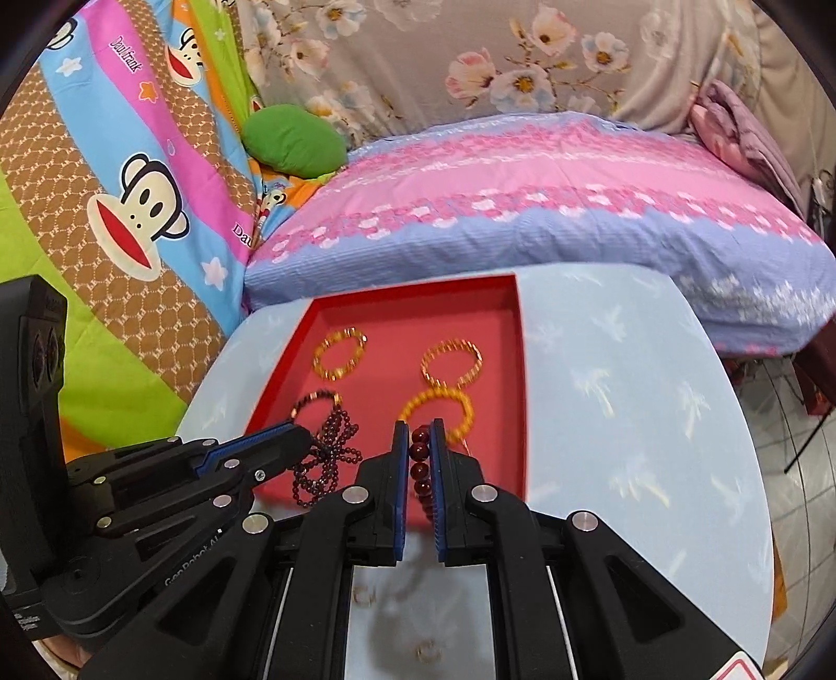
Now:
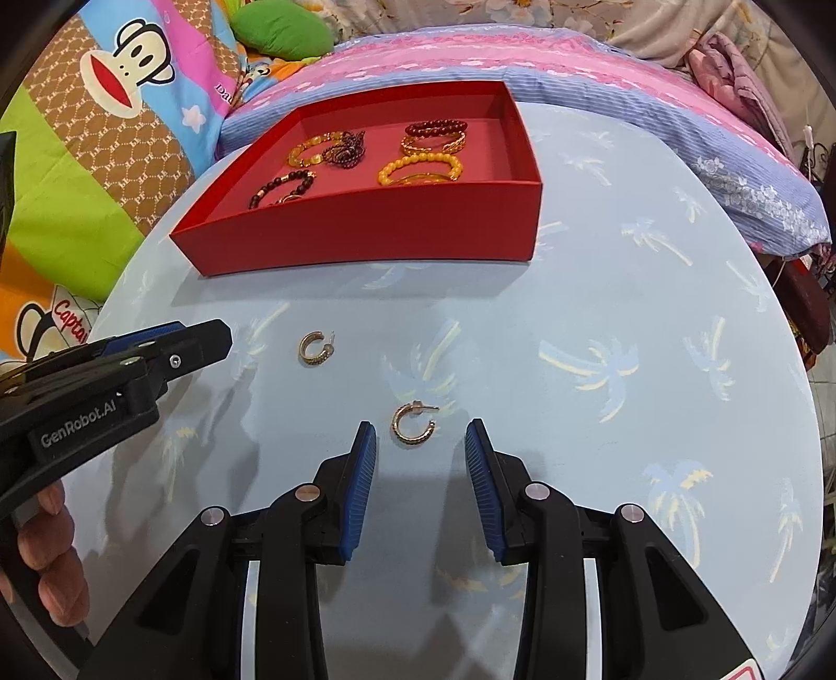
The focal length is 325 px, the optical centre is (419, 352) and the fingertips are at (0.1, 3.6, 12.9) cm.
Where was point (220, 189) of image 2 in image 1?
[267, 405]
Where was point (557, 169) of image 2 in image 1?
[563, 401]
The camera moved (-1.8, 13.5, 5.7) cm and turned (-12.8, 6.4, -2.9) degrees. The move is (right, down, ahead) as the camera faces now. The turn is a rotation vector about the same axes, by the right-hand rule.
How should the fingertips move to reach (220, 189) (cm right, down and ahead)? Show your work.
Same point in image 1: (267, 405)
Lens distortion: too large to triangulate
Estimated depth ~ 21.0 cm
Right of the camera ~ -16.7 cm
Down from the camera ~ -13.7 cm
From the fingertips = (right, down, depth) - fingertips = (-16.7, -13.7, 21.0) - (0.1, 3.6, 12.9) = (-16.8, -17.3, 8.1) cm
If I closed now, would that point be between the fingertips? no
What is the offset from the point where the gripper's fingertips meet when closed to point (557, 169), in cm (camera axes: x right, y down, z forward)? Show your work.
Same point in image 1: (563, 401)
Lens distortion: too large to triangulate
Estimated depth ~ 21.5 cm
Right of the camera ~ 11.1 cm
Down from the camera ~ -14.8 cm
From the fingertips = (right, down, depth) - fingertips = (11.1, -14.8, 21.5) - (0.1, 3.6, 12.9) = (11.0, -18.4, 8.6) cm
If I closed now, would that point be between the fingertips? no
